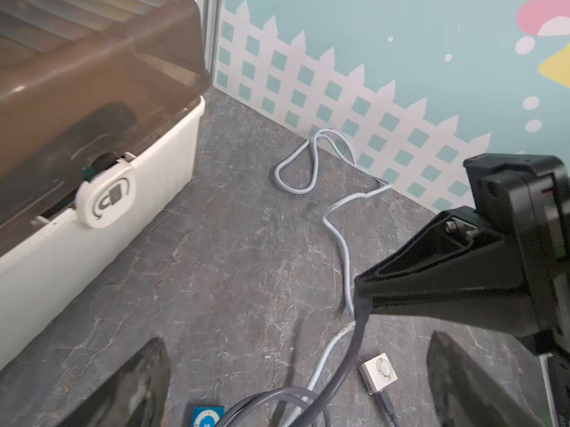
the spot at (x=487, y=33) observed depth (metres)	0.393
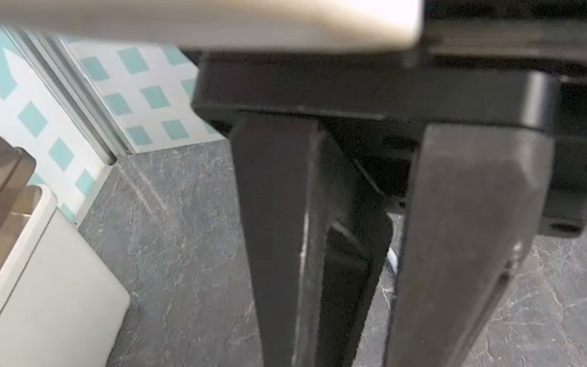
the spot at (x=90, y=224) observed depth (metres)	0.592
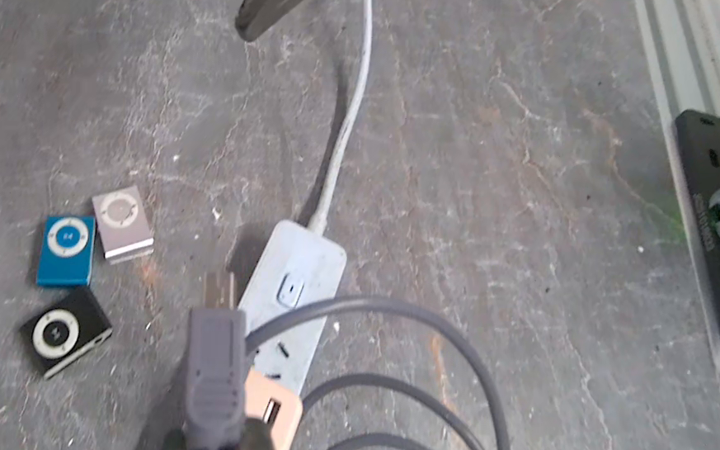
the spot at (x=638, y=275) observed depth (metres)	0.420
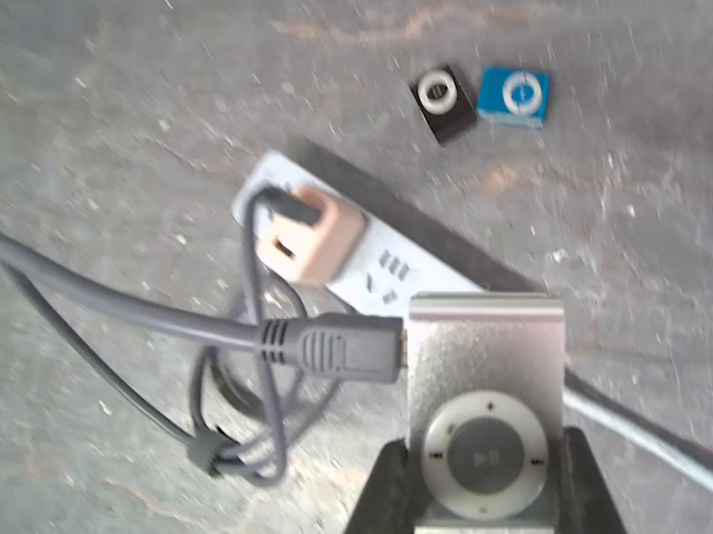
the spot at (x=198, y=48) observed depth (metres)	0.357
